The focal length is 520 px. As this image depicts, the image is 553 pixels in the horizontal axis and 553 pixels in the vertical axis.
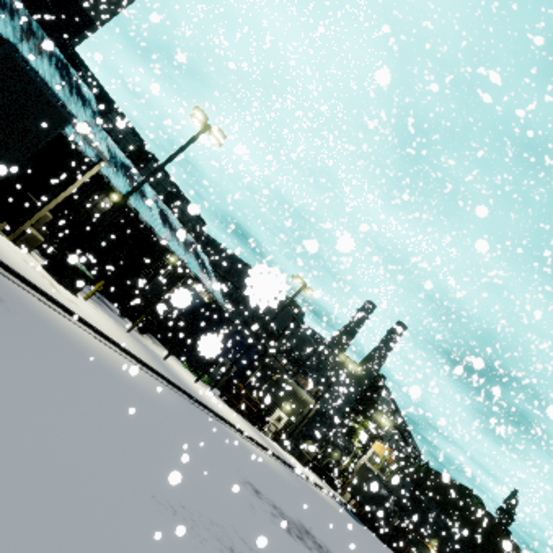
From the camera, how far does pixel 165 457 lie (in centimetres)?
1445

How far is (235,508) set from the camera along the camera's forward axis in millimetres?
15855

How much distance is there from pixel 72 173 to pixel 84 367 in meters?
27.7

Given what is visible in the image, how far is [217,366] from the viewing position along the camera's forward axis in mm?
51848

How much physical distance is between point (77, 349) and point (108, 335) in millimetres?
5628

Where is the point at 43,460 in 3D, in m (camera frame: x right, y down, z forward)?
(-3.18, 2.50, 8.53)

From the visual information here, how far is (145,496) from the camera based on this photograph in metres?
10.7

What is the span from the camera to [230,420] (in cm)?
3442

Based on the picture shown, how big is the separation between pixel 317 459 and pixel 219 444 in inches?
1317

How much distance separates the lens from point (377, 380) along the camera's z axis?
70341 millimetres

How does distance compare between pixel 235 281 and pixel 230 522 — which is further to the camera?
pixel 235 281

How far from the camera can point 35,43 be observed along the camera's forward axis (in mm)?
25350

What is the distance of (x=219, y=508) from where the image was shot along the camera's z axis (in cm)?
1438

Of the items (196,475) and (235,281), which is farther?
(235,281)

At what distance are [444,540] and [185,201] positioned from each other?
153 ft

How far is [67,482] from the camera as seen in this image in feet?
28.1

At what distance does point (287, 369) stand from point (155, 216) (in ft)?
86.9

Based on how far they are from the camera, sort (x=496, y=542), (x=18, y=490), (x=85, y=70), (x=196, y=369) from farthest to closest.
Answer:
(x=496, y=542) → (x=196, y=369) → (x=85, y=70) → (x=18, y=490)

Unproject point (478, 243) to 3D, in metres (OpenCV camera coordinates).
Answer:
(2.36, -0.39, 5.77)

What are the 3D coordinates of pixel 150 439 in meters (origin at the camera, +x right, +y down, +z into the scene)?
(-3.02, 4.00, 14.87)

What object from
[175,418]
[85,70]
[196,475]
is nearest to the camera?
[196,475]

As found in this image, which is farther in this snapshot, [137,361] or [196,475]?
[137,361]

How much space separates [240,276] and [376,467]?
1252 inches
